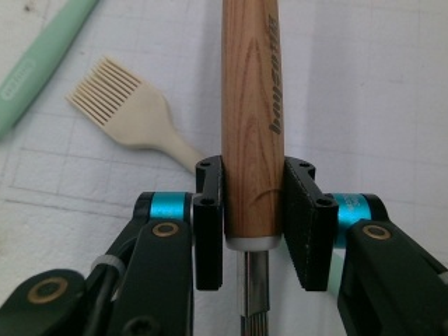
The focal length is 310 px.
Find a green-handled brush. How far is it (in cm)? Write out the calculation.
Location: (37, 70)
Edge pixels: (22, 57), (49, 77)
Span in pixels = √((49 - 22)² + (77 - 57)²) = 34 px
Actual span ≈ 1.7 cm
Depth = focal length × actual span / span in pixels = 310 × 1.7 / 34 = 15.5 cm
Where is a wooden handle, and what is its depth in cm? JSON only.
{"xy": [252, 105], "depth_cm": 9.0}
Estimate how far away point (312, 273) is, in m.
0.076
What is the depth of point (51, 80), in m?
0.158
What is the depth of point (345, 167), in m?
0.142
